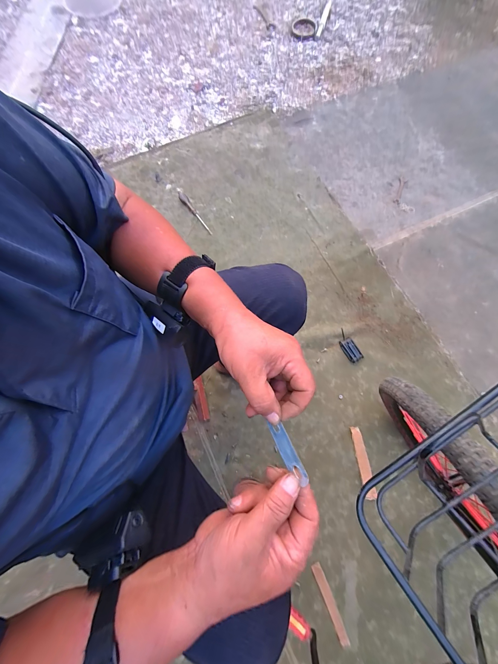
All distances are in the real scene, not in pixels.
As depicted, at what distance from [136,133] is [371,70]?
127.4 centimetres

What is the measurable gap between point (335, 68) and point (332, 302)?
1.375 m

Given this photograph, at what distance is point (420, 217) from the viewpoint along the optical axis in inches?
40.54

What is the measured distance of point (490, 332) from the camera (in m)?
0.871

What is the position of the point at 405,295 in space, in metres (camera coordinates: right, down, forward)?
(0.595, -0.138, 0.936)

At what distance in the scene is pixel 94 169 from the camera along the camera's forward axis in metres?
0.254

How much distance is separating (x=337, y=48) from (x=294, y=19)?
1.589ft

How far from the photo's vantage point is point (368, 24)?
54.33 inches

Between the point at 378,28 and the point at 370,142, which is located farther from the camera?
the point at 378,28

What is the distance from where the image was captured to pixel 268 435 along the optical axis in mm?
781

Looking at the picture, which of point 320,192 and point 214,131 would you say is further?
point 214,131

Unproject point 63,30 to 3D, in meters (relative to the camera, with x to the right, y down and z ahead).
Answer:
(-1.085, -1.769, 1.445)

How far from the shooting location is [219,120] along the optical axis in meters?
1.233

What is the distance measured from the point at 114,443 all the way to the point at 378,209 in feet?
4.002

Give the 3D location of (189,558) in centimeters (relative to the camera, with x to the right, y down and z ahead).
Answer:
(-5.3, 20.1, 21.8)

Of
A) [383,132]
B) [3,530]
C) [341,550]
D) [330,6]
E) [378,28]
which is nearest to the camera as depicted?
[3,530]

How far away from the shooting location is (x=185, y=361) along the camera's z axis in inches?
14.92

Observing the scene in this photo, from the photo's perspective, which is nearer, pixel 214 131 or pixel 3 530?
pixel 3 530

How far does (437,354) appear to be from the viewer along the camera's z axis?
34.57 inches

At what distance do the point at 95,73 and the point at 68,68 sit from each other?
0.137 meters

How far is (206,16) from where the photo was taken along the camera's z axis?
4.971ft

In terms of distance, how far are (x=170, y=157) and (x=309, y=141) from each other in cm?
65.3

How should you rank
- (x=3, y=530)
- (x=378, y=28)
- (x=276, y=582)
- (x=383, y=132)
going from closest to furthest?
(x=3, y=530)
(x=276, y=582)
(x=383, y=132)
(x=378, y=28)
